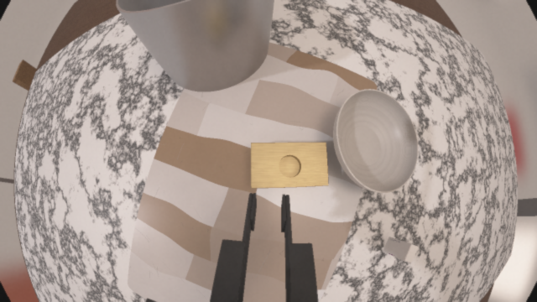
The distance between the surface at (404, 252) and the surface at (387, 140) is 15.5 cm.
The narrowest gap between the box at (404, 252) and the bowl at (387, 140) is 7.7 cm.
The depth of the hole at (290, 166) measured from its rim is 0.9 cm.
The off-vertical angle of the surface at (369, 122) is 62°.
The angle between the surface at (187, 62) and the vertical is 1°.
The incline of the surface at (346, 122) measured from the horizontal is 36°.
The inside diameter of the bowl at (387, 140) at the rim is 12.3 cm.
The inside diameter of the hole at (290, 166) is 2.4 cm.
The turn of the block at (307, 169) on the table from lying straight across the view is 1°.
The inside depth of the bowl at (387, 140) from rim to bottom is 4.3 cm.
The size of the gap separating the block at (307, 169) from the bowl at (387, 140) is 0.9 cm.
